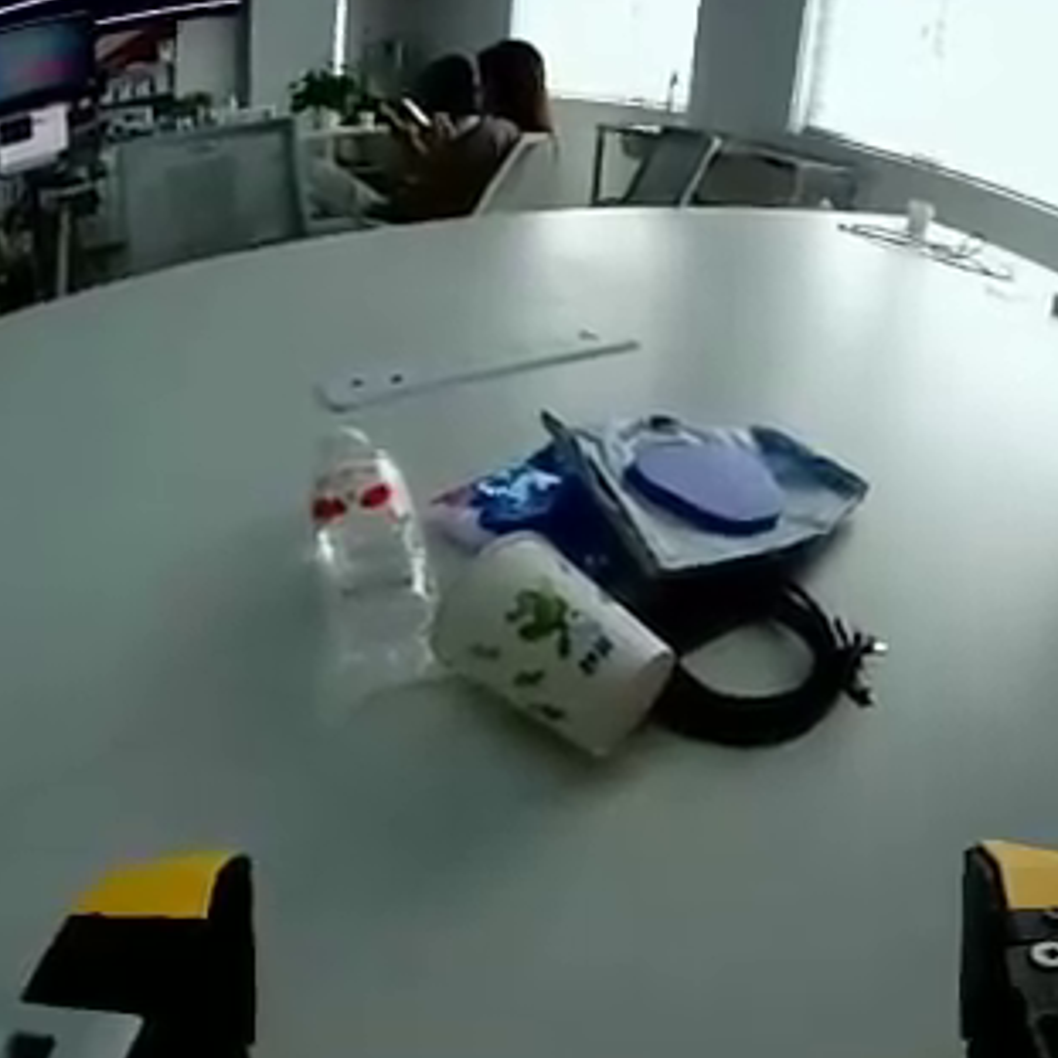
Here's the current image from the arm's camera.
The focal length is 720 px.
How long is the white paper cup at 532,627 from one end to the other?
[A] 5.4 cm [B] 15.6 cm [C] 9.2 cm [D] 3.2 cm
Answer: C
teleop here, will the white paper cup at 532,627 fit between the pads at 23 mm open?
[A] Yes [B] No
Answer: B
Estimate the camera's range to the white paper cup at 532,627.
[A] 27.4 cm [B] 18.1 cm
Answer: A
